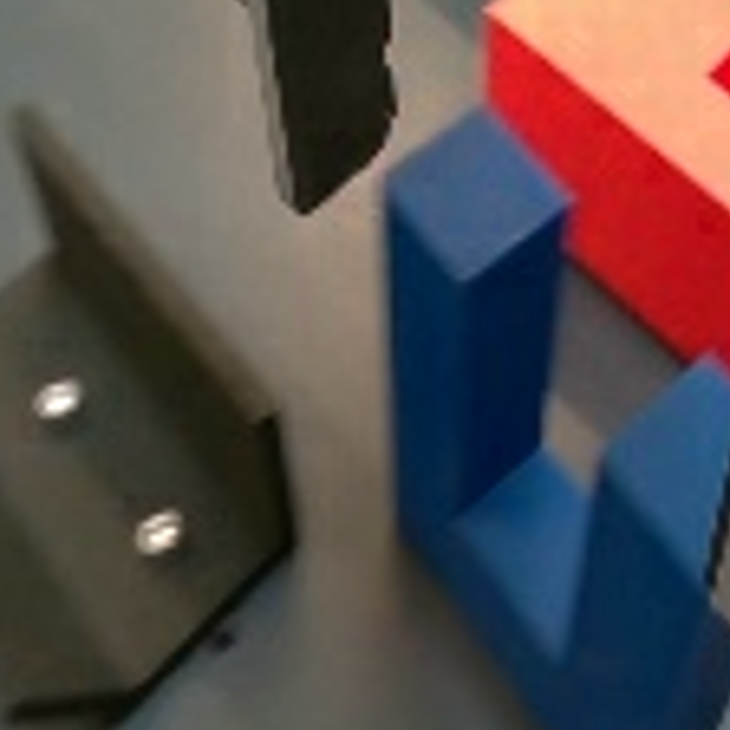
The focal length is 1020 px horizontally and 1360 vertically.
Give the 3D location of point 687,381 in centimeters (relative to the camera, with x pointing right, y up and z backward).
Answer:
(6.2, -0.2, -19.3)

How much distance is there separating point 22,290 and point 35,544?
0.08m

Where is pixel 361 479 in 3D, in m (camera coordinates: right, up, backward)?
(-0.001, -0.026, -0.309)

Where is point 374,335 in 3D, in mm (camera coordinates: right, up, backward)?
(4, 7, -336)

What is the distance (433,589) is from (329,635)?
3.1 centimetres

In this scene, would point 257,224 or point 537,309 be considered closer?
point 537,309

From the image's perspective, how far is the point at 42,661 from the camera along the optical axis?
25.6 cm

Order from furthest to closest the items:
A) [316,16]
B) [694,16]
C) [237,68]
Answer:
1. [237,68]
2. [694,16]
3. [316,16]

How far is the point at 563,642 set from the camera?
237mm

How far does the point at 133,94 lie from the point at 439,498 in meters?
0.20

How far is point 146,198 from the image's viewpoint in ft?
1.22

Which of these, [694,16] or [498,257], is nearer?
[498,257]

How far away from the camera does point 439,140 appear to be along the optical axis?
0.751 feet

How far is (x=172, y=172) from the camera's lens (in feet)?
1.24

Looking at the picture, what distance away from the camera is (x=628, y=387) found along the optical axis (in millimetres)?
319

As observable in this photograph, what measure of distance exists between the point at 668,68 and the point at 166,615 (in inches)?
7.49

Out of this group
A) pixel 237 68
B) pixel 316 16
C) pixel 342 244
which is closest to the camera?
pixel 316 16

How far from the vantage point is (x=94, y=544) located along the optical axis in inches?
11.66

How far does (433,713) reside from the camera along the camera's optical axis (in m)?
0.27

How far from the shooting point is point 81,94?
401 millimetres

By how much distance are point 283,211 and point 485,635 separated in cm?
14.6

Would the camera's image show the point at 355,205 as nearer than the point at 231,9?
Yes

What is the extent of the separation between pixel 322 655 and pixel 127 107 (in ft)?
0.62
